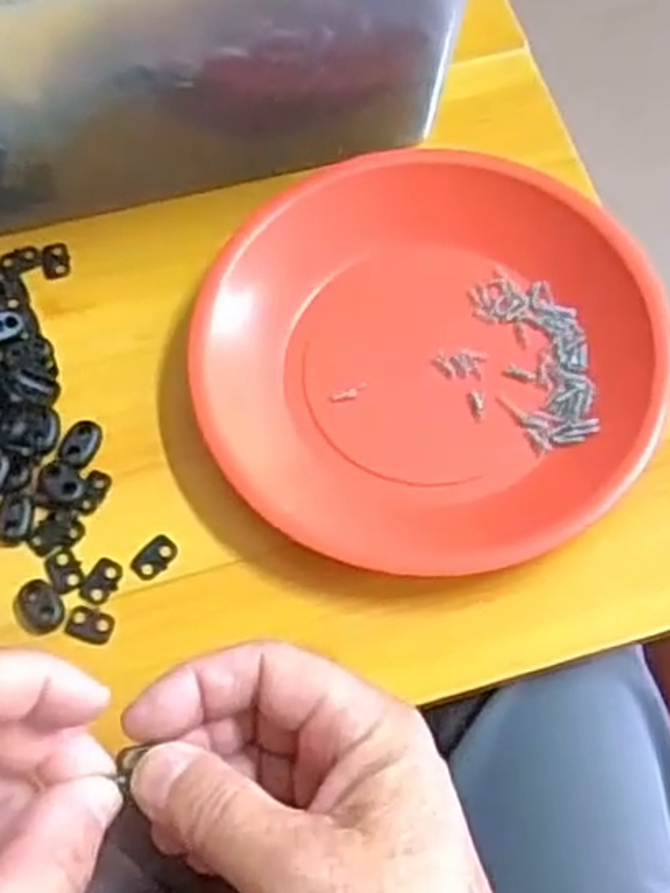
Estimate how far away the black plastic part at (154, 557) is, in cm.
40.8
